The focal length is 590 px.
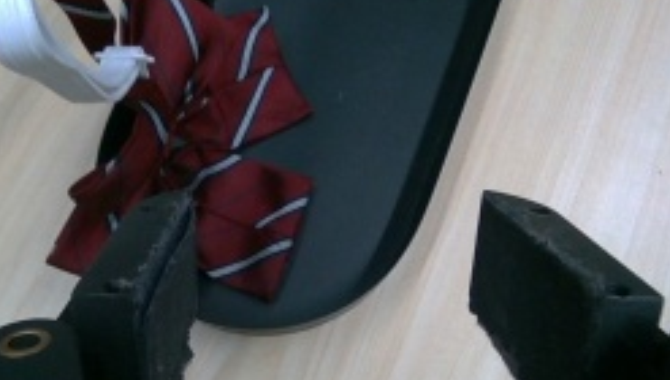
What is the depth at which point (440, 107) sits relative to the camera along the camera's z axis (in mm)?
309

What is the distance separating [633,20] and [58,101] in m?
0.315

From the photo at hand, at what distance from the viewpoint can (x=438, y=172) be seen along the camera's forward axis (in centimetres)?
28.6

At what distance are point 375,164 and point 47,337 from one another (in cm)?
23.9

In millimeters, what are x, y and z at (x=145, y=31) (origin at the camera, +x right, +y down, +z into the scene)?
(-78, -65, 234)

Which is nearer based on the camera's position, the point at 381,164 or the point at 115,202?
the point at 115,202

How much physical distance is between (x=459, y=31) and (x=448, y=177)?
0.274ft

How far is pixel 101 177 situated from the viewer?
0.670ft

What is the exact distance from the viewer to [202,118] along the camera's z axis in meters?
0.265

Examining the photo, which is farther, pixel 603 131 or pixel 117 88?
pixel 603 131

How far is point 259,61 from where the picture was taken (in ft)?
0.955

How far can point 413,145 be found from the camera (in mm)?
301

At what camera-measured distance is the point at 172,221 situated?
88 millimetres

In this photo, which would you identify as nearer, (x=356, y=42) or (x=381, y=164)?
(x=381, y=164)

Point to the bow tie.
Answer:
(193, 145)

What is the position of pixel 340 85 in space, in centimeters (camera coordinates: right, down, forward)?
(0.2, -5.5, 30.9)

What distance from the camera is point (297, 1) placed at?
0.324m

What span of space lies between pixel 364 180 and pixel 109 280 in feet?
0.744
